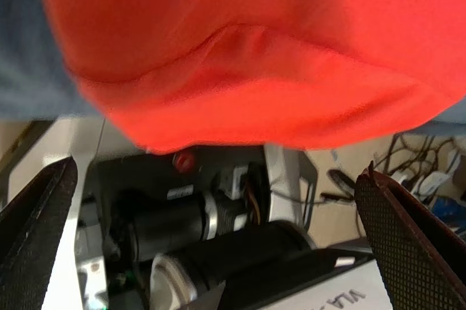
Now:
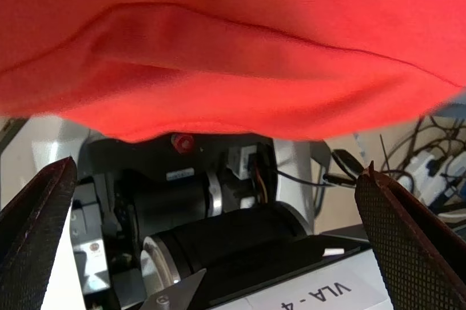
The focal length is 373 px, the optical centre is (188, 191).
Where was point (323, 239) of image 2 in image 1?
[332, 251]
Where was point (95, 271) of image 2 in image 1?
[94, 292]
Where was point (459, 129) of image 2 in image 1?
[427, 152]
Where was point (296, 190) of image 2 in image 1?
[288, 209]
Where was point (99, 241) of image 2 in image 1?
[99, 261]
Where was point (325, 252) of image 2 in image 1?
[337, 262]
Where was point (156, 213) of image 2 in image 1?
[156, 232]
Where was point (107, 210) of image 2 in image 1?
[105, 231]
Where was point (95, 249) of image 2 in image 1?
[95, 270]
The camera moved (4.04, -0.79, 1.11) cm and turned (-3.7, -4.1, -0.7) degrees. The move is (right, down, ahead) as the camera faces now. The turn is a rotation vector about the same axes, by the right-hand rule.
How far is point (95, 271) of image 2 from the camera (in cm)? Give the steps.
Same point in image 1: (94, 292)
Lens distortion: small
With the camera's turn undone = (94, 292) rotated by (3.7, 4.1, 0.7) degrees = (122, 264)
Disparity in x = 122 − 95 = 27 px
Pixels from centre = 122 − 188 = -66 px
Depth = (focal length × move right − pixels from centre × move ahead) ÷ disparity = (373 × 4.04 − (-66) × 1.11) ÷ 27 = (1506.92 − (-73.26)) ÷ 27 = 1580.18 ÷ 27 = 58.5 cm
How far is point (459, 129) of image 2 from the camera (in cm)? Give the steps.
Same point in image 1: (427, 152)
Lens distortion: small
With the camera's turn undone = (427, 152) rotated by (3.7, 4.1, 0.7) degrees = (470, 128)
Disparity in x = 470 − 459 = 11 px
Pixels from centre = 470 − 188 = 282 px
Depth = (focal length × move right − pixels from centre × move ahead) ÷ disparity = (373 × 4.04 − 282 × 1.11) ÷ 11 = (1506.92 − 313.02) ÷ 11 = 1193.9 ÷ 11 = 108.5 cm
